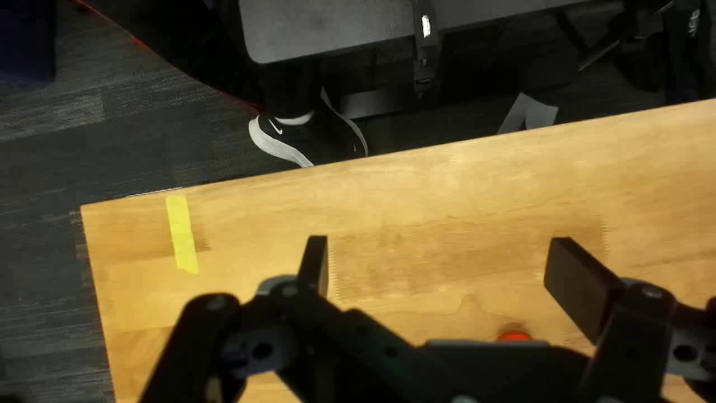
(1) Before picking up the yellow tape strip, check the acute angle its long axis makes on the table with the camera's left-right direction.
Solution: 80°
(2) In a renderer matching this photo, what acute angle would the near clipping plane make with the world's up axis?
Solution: 82°
